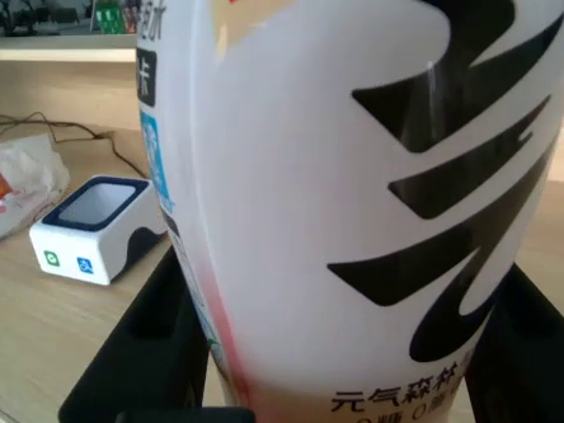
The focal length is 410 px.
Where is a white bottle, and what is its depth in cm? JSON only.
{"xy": [352, 120], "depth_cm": 5.2}
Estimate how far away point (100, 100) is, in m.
0.826
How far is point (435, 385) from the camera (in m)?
0.081
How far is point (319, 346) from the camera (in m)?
0.069
